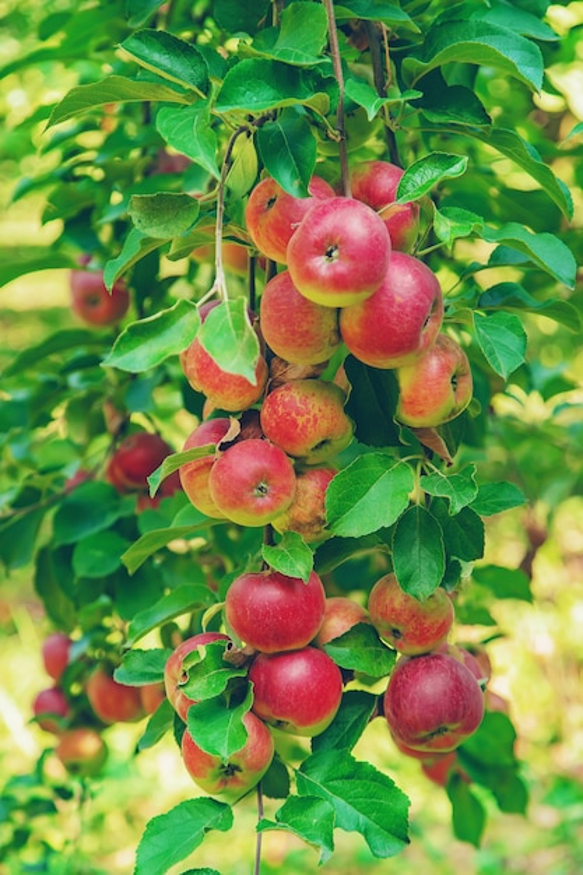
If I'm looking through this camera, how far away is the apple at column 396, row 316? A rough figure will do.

36 inches

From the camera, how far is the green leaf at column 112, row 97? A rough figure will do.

38 inches

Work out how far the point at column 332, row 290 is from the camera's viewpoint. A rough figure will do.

35 inches

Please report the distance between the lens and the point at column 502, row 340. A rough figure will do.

39 inches

